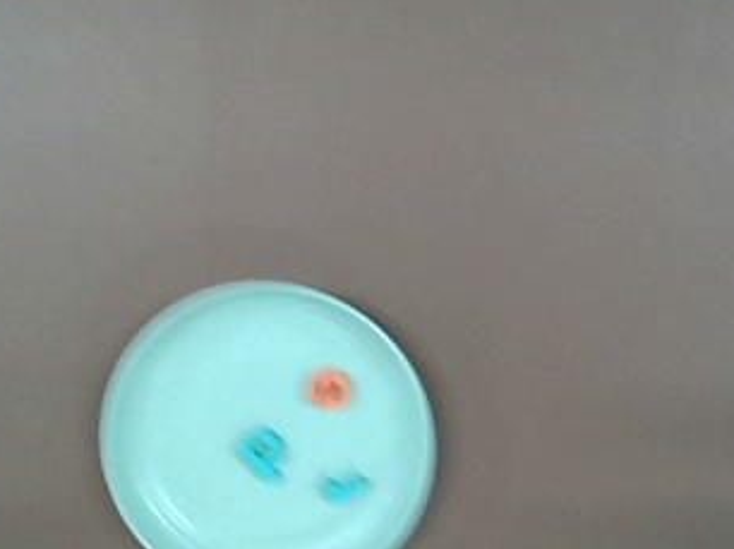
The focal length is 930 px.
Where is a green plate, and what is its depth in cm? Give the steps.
Position in the image: (267, 425)
Edge pixels: (101, 443), (435, 443)
Span in pixels = 435 - 101 = 334 px
Actual span ≈ 20.2 cm
Depth = focal length × actual span / span in pixels = 930 × 20.2 / 334 = 56.2 cm
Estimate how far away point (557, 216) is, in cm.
55.4
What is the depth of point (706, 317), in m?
0.558
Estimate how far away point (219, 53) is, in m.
0.548
